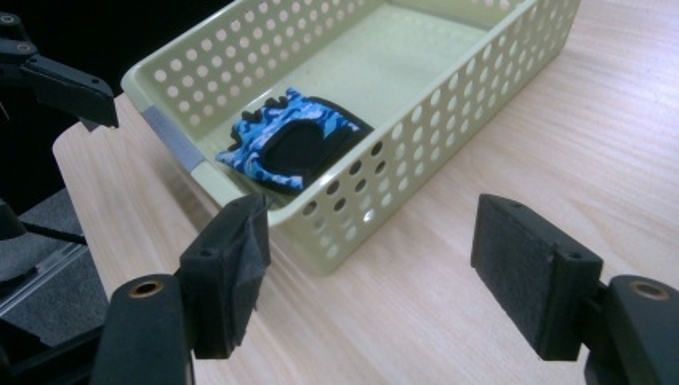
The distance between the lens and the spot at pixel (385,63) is 32.6 cm.
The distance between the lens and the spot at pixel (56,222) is 130.6 cm.
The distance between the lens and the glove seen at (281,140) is 26.3 cm.
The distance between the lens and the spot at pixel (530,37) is 22.2 cm.
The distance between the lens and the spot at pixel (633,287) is 6.3 cm.
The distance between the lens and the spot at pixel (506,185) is 22.3 cm.
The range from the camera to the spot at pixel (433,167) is 23.0 cm.
